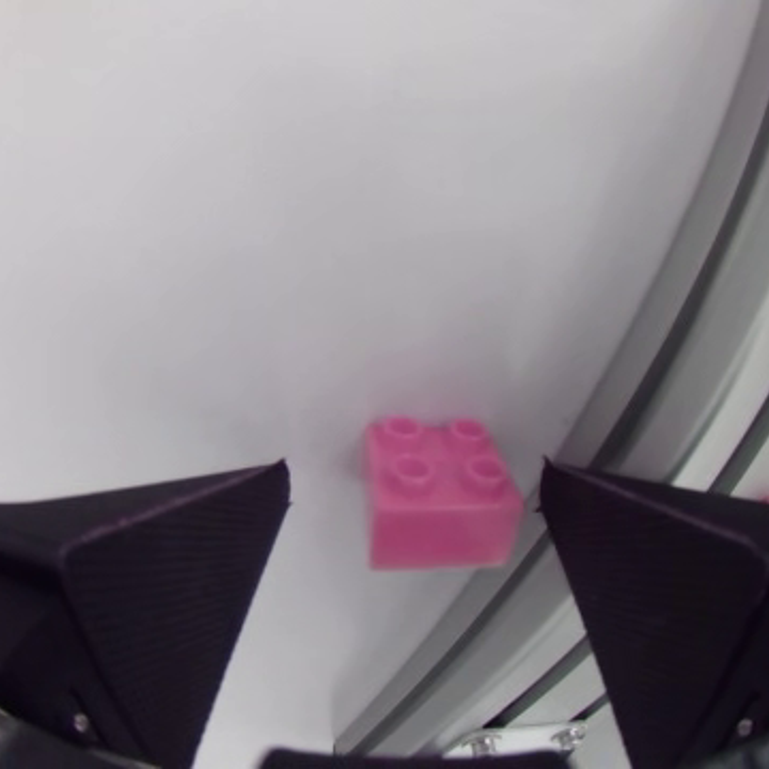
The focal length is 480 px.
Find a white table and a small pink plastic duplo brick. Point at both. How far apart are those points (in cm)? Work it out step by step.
White table: at (178, 214), depth ≈ 9.3 cm
Small pink plastic duplo brick: at (438, 492), depth ≈ 9.6 cm
Gap in the image plane ≈ 8.1 cm
Depth gap = 9.6 - 9.3 = 0.3 cm
Straight-line distance = sqrt(gap in the image plane^2 + depth gap^2) = sqrt(8.1^2 + 0.3^2) = 8.1 cm
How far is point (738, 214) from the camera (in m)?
0.090
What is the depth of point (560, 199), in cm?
10.3
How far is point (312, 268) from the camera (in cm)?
10.2
